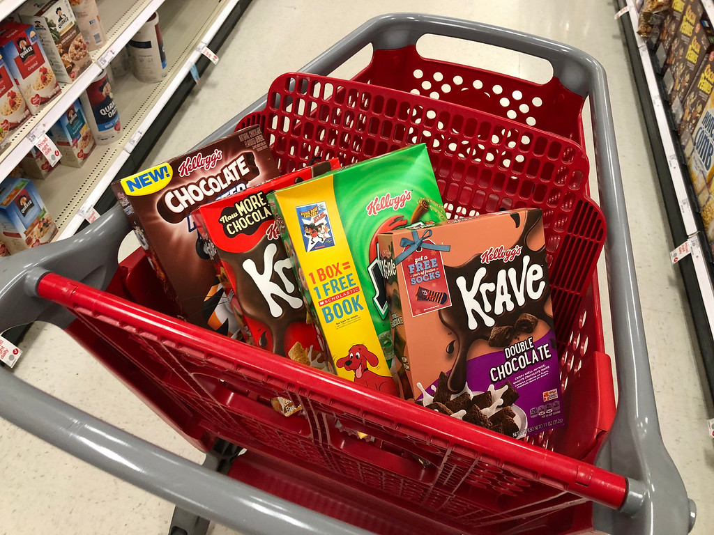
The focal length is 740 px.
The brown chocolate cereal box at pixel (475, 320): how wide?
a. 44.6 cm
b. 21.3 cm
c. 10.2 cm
b
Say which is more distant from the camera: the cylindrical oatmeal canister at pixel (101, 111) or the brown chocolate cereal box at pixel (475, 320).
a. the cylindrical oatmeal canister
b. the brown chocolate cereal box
a
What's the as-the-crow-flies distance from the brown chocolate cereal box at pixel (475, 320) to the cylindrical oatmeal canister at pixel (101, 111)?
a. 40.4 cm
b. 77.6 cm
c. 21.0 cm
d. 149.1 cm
d
